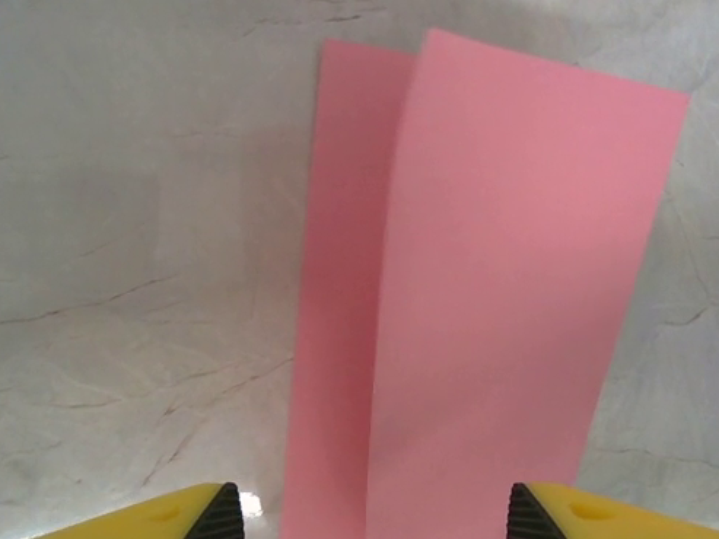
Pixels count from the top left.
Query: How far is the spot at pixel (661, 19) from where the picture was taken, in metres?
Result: 0.200
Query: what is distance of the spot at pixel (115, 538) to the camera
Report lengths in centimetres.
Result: 7.0
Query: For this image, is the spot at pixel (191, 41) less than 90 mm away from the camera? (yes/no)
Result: no
